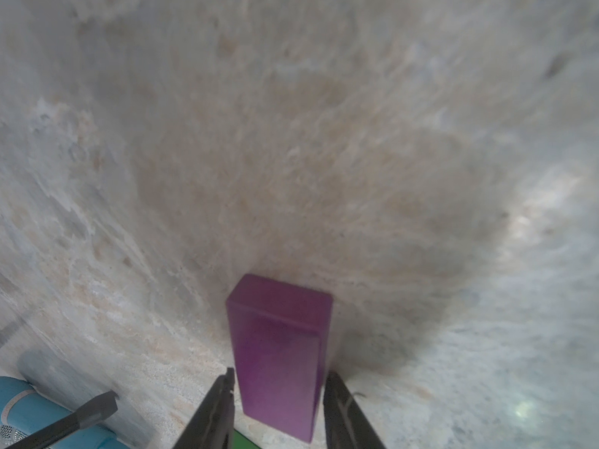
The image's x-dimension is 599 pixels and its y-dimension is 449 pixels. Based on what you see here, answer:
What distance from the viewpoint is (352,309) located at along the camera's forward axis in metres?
0.08

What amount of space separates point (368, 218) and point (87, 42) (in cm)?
8.7

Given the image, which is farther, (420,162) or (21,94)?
(21,94)

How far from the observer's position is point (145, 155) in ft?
0.25

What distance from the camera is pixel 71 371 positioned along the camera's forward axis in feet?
0.72

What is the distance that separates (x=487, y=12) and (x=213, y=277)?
92 mm

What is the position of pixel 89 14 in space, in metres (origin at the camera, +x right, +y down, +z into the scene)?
(-0.054, -0.050, 0.063)

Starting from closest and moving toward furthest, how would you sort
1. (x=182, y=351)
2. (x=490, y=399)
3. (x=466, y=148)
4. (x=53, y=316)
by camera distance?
1. (x=466, y=148)
2. (x=490, y=399)
3. (x=182, y=351)
4. (x=53, y=316)

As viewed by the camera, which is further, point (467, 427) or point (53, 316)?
point (53, 316)

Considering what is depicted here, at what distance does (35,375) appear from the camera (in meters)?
0.28

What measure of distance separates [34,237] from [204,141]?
129 mm

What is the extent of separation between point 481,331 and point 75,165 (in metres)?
0.14

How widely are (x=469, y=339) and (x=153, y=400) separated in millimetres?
214

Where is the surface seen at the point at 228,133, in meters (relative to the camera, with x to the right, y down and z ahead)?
(-0.018, -0.022, 0.065)

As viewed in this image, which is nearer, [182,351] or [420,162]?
[420,162]

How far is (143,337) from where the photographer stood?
0.14 metres

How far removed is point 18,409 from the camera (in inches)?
10.14

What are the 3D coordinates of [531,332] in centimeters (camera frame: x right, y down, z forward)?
(5.6, 2.5, 6.6)

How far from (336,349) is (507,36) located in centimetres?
8.3

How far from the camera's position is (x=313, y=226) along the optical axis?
70mm

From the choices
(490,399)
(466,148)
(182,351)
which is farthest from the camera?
(182,351)

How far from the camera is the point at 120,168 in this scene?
0.08 m

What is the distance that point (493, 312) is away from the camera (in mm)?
66
